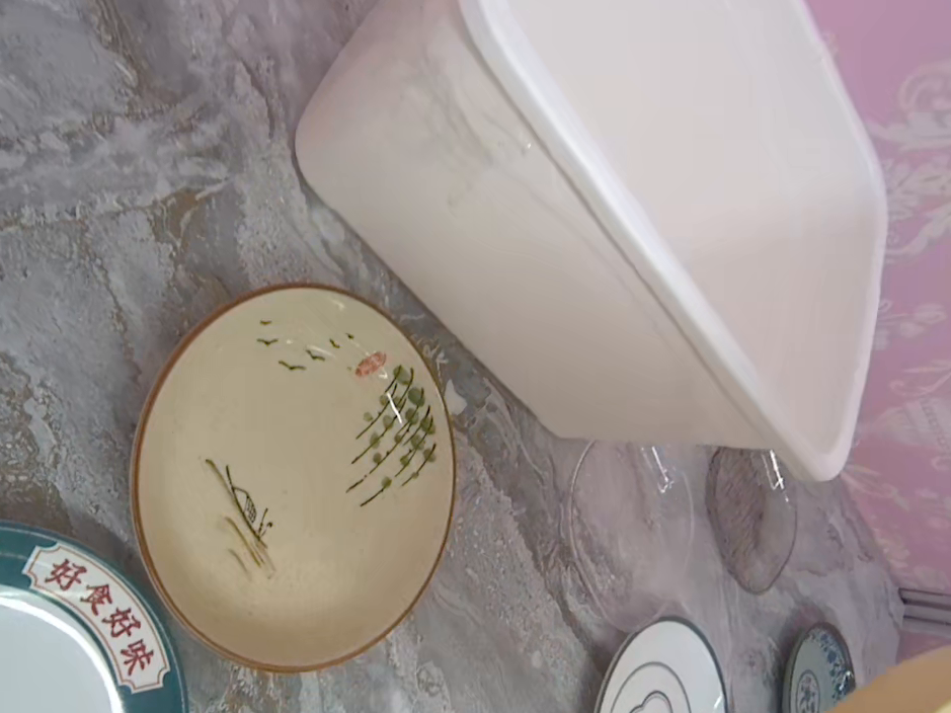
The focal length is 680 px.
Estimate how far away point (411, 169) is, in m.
0.327
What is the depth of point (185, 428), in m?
0.322
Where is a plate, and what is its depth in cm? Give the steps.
Pixel: (294, 439)
Edge pixels: (133, 478), (455, 478)
Span in pixels = 455 - 133 = 322 px
Real span ≈ 17.3 cm
Depth = focal length · real span / span in pixels = 680 · 17.3 / 322 = 36.5 cm
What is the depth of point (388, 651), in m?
0.394
